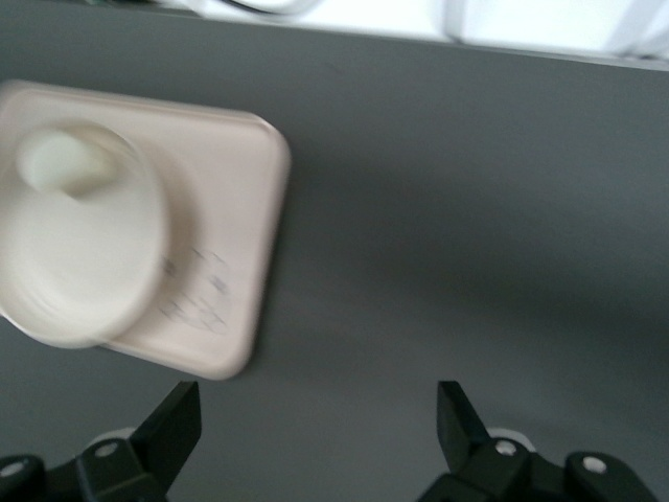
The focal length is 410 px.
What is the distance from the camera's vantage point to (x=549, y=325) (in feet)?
0.97

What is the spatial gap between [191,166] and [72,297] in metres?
0.16

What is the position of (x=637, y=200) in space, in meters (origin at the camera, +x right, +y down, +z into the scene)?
(0.215, -0.038, 0.287)

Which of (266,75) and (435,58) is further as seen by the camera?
(266,75)

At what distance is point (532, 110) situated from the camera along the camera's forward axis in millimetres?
303

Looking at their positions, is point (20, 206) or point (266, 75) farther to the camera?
point (20, 206)

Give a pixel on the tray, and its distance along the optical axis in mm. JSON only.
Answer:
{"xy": [235, 231], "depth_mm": 344}

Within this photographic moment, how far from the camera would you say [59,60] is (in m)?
0.39

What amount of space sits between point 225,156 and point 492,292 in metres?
0.25

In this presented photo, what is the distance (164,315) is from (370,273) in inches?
7.25

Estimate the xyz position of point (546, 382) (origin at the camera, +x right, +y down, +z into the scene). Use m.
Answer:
(0.154, 0.096, 0.296)

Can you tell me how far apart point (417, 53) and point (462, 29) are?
0.04 metres

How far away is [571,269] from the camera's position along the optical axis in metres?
0.29

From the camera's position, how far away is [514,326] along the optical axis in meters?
0.30

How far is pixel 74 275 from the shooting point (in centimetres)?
36.9

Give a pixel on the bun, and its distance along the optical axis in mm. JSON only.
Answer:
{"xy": [63, 161], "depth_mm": 335}

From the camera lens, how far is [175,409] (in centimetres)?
13.1

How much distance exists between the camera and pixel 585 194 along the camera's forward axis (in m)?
0.29

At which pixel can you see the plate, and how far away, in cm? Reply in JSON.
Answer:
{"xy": [85, 263], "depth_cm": 36.7}

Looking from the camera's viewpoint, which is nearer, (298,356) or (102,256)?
(298,356)
